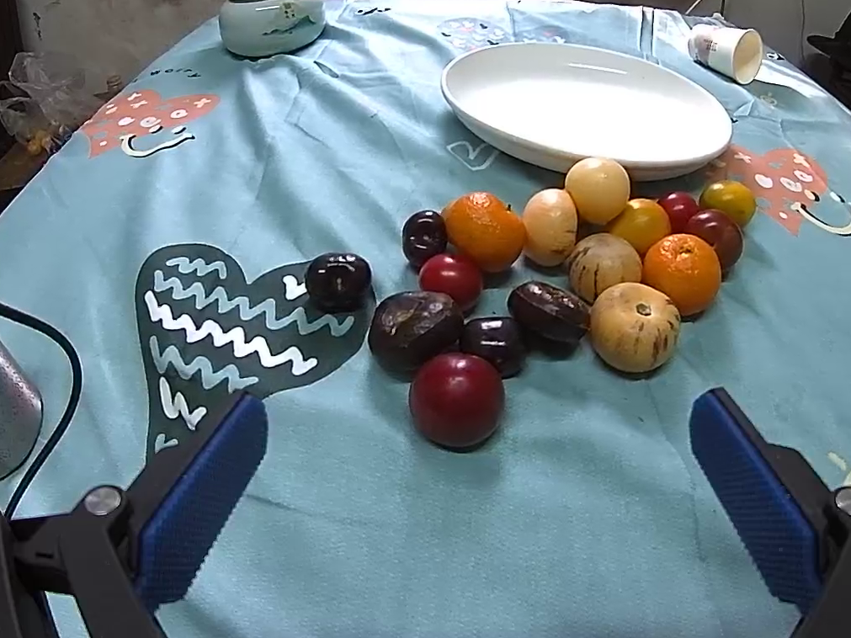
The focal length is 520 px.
To start with the leftmost of the two items in the image, which should the arm pick up, the red plum or the tipped paper cup? -> the red plum
After spinning the image half a turn, is the tipped paper cup on the left-hand side? -> yes
Which side of the image, right or left, is farther from the lidded ceramic jar? -> right
The arm must reach the lidded ceramic jar, starting from the red plum; which direction across the image is that, left or right? -> left
If you set aside whichever of the tipped paper cup and the red plum is farther from the camera, is the tipped paper cup what remains? -> no
